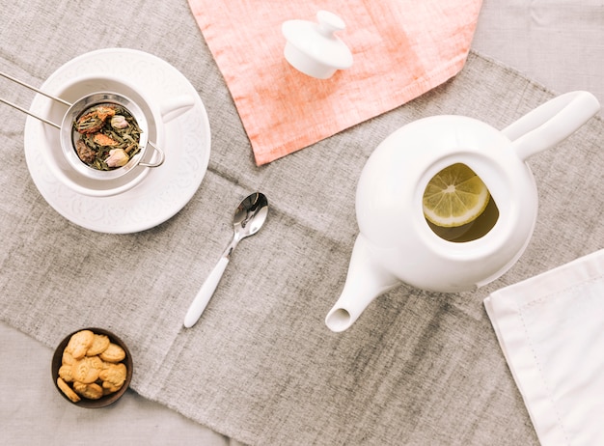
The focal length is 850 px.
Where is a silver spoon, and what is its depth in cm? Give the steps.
Location: (242, 230)
Endpoints: (186, 327), (262, 194)
Size in pixels = sqrt((262 - 186)**2 + (327 - 194)**2) = 153 px
Physical size ~ 13.3 cm
Distance = focal length * physical size / size in pixels = 850 * 13.3 / 153 = 73.9 cm
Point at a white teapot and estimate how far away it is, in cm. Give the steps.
Location: (406, 221)
Endpoints: (325, 320), (586, 92)
Size in pixels = sqrt((586 - 325)**2 + (320 - 92)**2) = 347 px
Physical size ~ 24.3 cm
Distance = focal length * physical size / size in pixels = 850 * 24.3 / 347 = 59.5 cm
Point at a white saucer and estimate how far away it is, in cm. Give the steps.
Location: (159, 180)
Endpoints: (109, 232), (148, 54)
Size in pixels = sqrt((148 - 109)**2 + (232 - 54)**2) = 182 px
Physical size ~ 15.1 cm
Distance = focal length * physical size / size in pixels = 850 * 15.1 / 182 = 70.5 cm
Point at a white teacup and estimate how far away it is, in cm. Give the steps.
Location: (113, 178)
Endpoints: (47, 164), (190, 97)
Size in pixels = sqrt((190 - 47)**2 + (164 - 97)**2) = 158 px
Physical size ~ 12.5 cm
Distance = focal length * physical size / size in pixels = 850 * 12.5 / 158 = 67.2 cm
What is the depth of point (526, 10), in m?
0.769
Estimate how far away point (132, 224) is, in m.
0.703
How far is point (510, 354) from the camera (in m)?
0.751
